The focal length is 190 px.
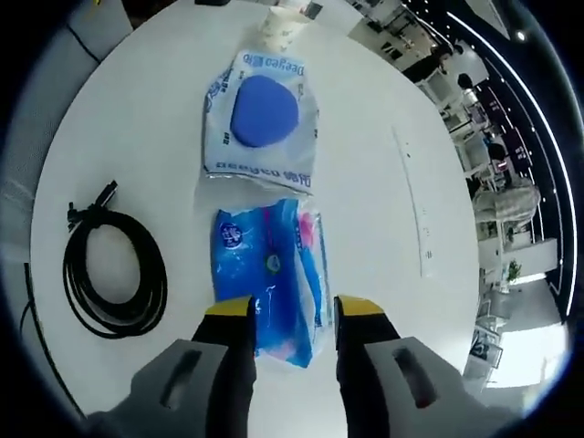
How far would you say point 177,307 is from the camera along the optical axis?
5.42 inches

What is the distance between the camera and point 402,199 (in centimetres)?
31.3

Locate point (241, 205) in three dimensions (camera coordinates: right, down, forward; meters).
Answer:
(-0.053, -0.010, 0.186)

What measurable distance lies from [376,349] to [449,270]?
0.491 meters

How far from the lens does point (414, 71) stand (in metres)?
2.050

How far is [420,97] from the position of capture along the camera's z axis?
61.7cm

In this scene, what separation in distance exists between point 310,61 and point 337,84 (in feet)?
0.256

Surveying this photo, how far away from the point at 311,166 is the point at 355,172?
0.086m

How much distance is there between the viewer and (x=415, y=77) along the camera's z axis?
81.37 inches

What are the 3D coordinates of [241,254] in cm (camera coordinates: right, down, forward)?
(-4.6, 3.3, 16.0)

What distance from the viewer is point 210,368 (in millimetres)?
46

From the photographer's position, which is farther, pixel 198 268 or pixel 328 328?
pixel 328 328

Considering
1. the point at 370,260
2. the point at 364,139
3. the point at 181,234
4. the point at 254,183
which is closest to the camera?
the point at 181,234

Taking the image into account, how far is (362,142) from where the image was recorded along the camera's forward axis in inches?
11.72

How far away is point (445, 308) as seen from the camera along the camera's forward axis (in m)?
0.331

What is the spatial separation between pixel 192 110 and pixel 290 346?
276 mm

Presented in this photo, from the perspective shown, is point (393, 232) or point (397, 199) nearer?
point (393, 232)

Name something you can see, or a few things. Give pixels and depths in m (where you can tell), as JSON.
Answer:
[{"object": "blue packet", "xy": [268, 265], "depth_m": 0.162}, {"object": "cup", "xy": [283, 26]}, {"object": "wipes pack", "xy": [260, 114], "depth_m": 0.206}, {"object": "coiled black cable", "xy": [115, 273]}]
